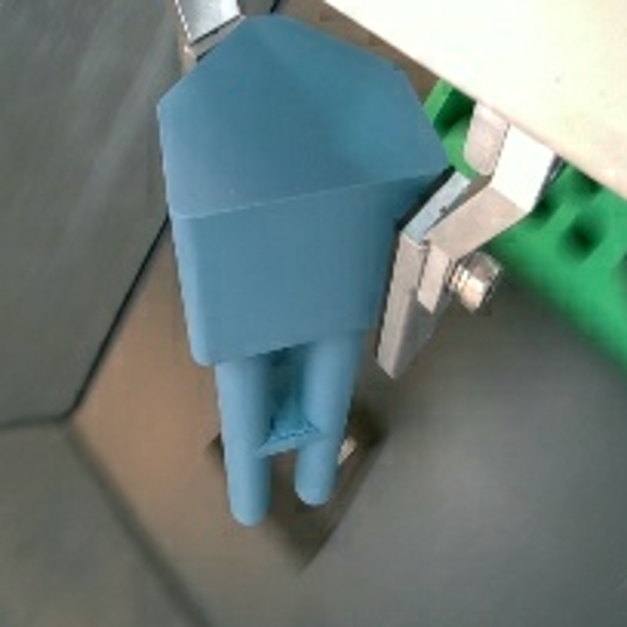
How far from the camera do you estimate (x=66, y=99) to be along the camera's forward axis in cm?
45.6

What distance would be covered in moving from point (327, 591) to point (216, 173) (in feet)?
1.221

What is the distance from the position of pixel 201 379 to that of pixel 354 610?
0.720 ft

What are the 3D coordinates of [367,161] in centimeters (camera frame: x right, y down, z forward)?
(1.2, -2.7, 11.4)

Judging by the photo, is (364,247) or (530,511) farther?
(530,511)

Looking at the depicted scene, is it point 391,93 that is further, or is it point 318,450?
point 318,450

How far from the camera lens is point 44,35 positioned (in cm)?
44.0

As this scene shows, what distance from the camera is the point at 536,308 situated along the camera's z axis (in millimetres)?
388

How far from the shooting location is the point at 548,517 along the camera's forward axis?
369mm

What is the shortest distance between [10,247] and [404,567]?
44.4 cm

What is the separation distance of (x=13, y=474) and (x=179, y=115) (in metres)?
0.495

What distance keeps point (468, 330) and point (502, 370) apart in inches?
1.39

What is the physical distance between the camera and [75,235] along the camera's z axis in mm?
485

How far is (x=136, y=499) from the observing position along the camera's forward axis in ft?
1.616

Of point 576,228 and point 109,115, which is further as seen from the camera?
point 109,115

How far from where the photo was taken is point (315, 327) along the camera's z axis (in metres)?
0.142

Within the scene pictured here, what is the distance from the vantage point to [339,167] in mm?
113

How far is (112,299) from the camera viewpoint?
511 millimetres

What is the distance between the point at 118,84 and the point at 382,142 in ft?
1.405

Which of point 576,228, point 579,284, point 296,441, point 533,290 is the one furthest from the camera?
point 533,290

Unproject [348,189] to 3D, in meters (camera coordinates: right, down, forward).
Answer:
(0.008, -0.021, 0.111)

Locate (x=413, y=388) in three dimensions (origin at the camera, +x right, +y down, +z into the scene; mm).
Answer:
(85, 48, 412)

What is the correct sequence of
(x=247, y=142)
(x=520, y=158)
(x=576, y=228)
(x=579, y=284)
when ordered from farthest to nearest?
(x=576, y=228) > (x=579, y=284) > (x=247, y=142) > (x=520, y=158)
